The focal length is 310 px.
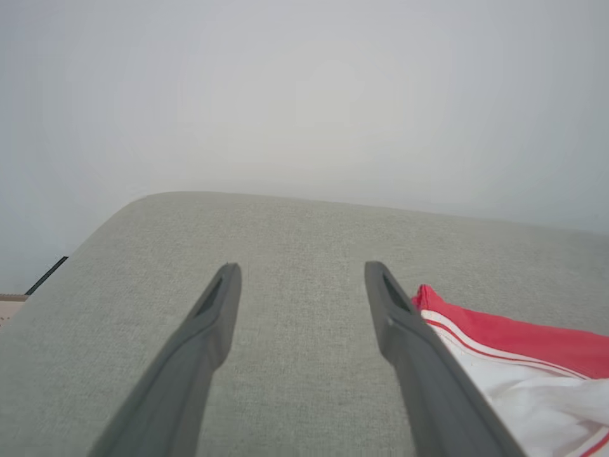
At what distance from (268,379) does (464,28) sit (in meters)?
0.58

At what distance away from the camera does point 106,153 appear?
663 mm

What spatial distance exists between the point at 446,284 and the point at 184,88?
1.815ft

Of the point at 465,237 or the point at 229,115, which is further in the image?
the point at 229,115

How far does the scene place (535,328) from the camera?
0.28 m

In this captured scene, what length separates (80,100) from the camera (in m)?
0.60

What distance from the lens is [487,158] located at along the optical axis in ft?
1.99

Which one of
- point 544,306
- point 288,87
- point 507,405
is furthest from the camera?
point 288,87

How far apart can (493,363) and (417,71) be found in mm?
478

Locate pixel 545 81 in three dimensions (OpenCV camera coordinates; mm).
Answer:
(423, -258, 518)

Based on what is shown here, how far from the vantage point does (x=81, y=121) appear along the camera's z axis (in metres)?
0.63

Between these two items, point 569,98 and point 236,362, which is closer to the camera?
point 236,362

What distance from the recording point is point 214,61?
54.5cm

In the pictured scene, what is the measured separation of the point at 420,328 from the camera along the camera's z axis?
75mm

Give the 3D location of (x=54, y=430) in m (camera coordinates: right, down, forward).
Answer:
(-0.176, 0.143, 0.215)

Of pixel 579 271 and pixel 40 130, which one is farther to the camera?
pixel 40 130

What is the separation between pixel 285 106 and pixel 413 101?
23.5cm

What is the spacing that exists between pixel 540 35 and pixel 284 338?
61.3cm

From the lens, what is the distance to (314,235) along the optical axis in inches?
15.79

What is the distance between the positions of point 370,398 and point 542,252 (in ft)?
1.07

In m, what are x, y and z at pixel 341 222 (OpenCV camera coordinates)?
(0.052, -0.009, 0.434)

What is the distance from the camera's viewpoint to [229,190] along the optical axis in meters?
0.69

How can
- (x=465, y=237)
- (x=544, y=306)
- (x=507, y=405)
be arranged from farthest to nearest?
(x=465, y=237), (x=544, y=306), (x=507, y=405)
